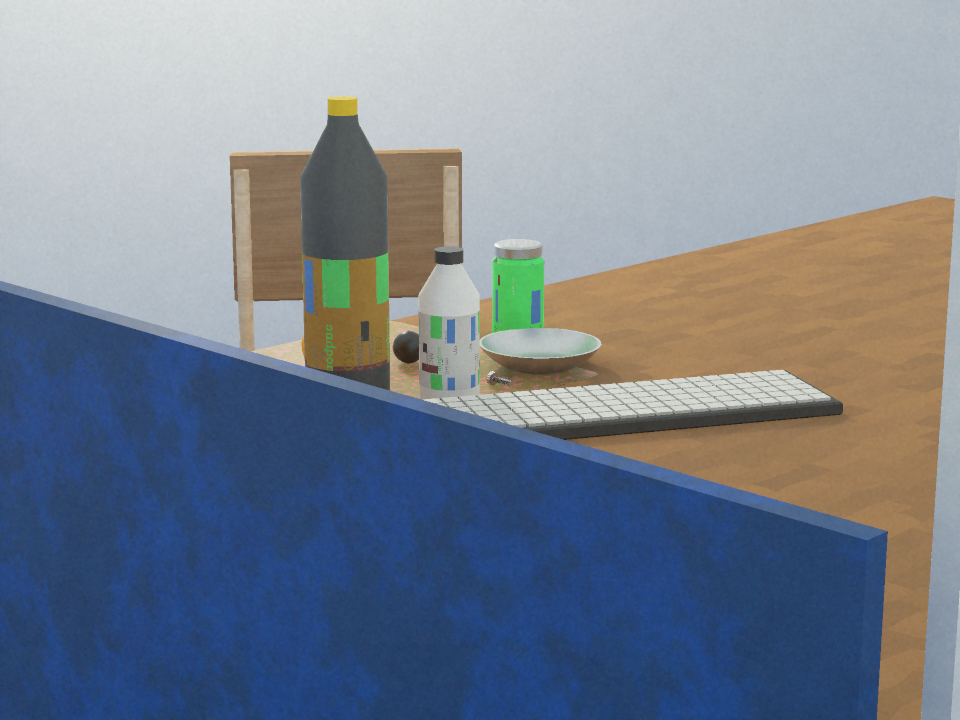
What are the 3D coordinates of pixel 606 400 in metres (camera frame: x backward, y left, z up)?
(-1.889, -0.127, -0.041)

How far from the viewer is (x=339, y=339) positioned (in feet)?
6.226

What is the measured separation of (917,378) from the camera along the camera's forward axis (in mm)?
2031

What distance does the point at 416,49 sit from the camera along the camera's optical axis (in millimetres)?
4756

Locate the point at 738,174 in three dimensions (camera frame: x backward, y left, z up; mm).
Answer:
(-4929, -678, 487)

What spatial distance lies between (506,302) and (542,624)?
0.988 m

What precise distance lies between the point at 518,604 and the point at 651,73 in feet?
12.313

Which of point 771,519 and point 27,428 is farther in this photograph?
point 27,428

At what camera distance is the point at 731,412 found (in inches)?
73.18

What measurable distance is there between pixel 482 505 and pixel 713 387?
0.752 m

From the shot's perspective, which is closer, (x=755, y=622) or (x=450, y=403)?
(x=755, y=622)

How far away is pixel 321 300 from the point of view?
6.212 ft

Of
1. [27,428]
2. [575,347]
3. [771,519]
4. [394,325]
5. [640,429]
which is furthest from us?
[394,325]

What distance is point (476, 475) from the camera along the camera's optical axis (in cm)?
122.1

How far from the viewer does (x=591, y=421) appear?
1826mm

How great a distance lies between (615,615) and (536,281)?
3.396 ft

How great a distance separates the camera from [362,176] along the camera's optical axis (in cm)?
186.4

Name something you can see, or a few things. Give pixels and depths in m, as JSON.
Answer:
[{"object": "ball", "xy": [406, 347], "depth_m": 2.070}]
